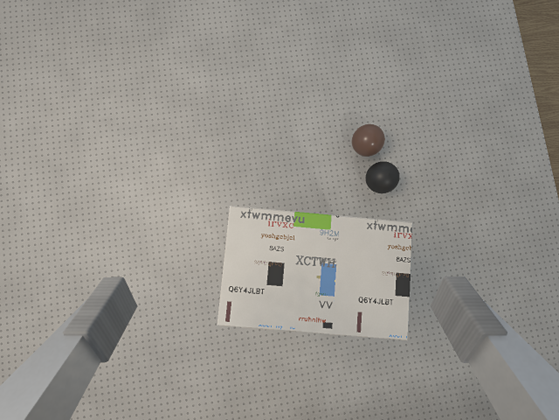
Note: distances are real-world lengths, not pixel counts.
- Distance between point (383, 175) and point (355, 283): 8 inches
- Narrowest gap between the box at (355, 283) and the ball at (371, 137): 4 inches
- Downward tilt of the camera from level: 84 deg
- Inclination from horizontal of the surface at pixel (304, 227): 0 deg
